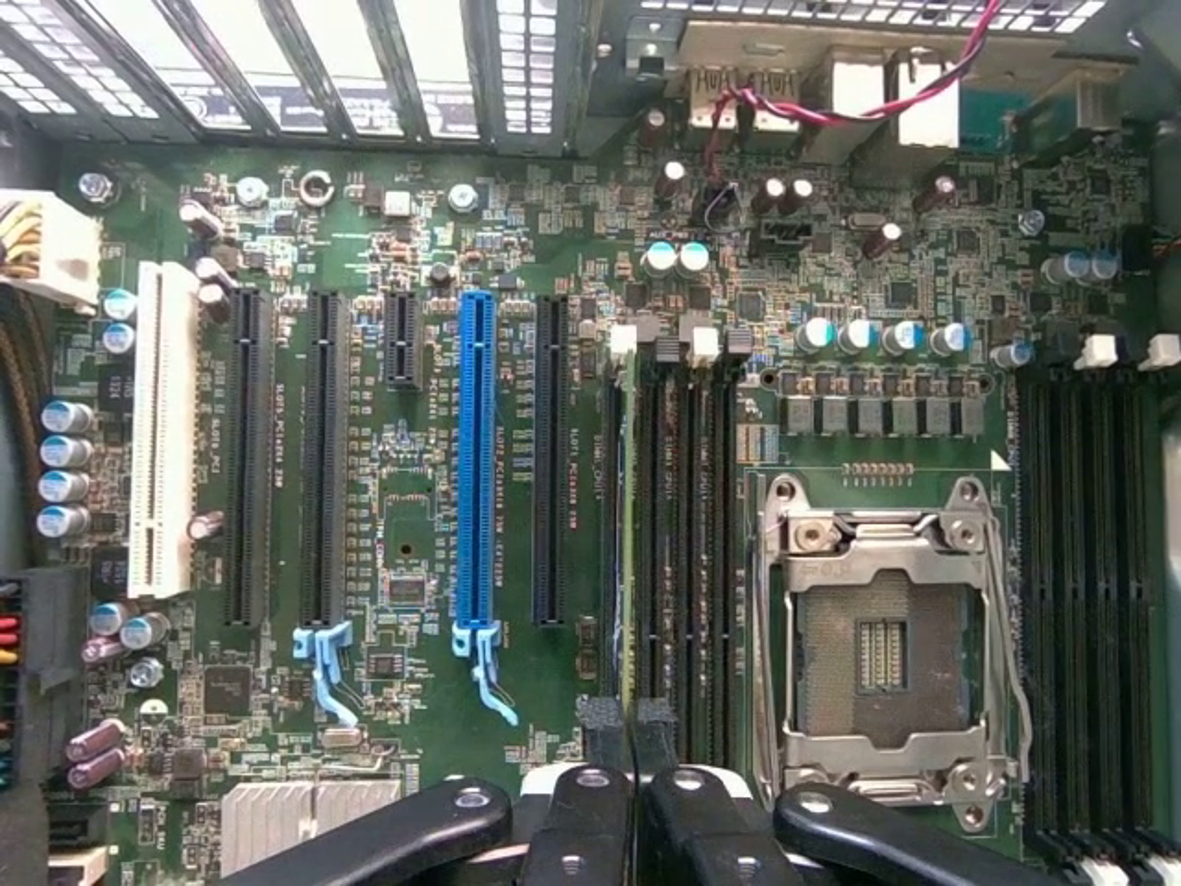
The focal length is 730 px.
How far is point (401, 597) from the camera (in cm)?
20.2
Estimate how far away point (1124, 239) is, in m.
0.22
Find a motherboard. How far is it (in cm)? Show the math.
Position in the image: (465, 443)
Edge pixels: (58, 517), (1068, 493)
Apparent span = √((1068 − 58)² + (517 − 493)²) = 1010 px
Actual span ≈ 28.5 cm
Depth = focal length × actual span / apparent span = 730 × 28.5 / 1010 = 20.6 cm
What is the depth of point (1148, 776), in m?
0.21
